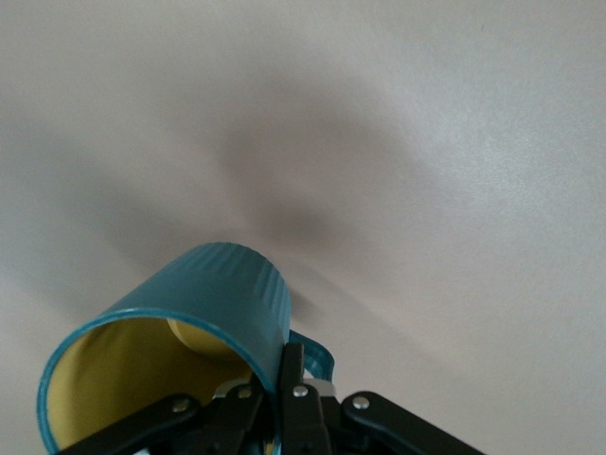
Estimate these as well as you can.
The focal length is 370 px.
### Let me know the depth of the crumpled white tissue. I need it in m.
Can't see any crumpled white tissue.

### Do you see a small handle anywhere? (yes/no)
Yes.

